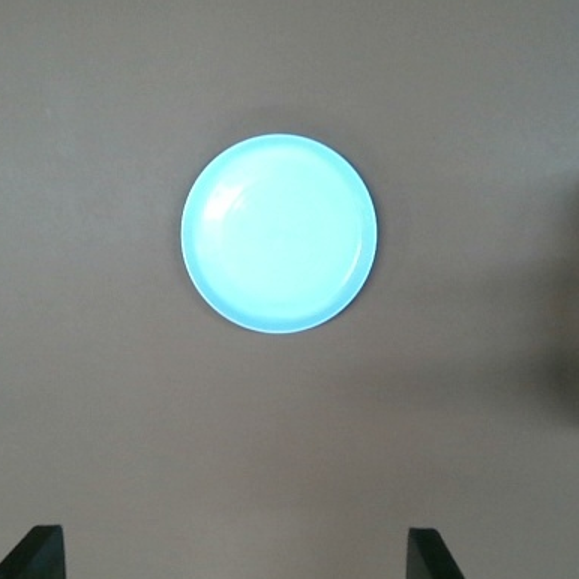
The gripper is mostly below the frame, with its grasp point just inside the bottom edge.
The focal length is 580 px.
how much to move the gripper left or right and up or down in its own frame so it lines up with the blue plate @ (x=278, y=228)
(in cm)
1.6 cm right / 13.5 cm up

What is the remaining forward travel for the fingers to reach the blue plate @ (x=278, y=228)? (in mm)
406 mm

